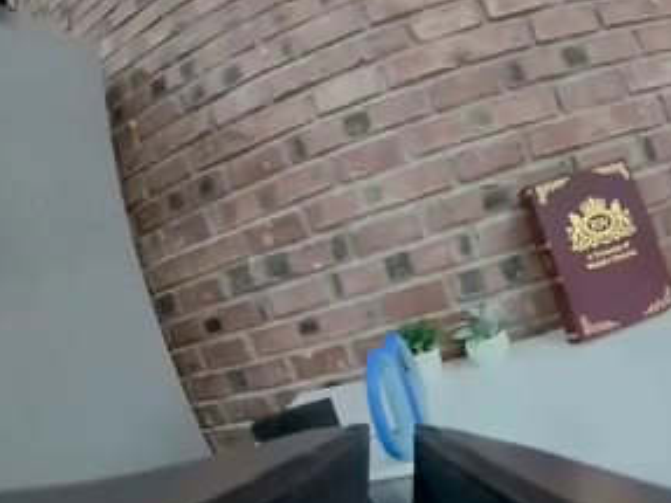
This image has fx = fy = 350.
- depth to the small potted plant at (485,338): 18.6 inches
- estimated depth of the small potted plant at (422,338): 19.9 inches
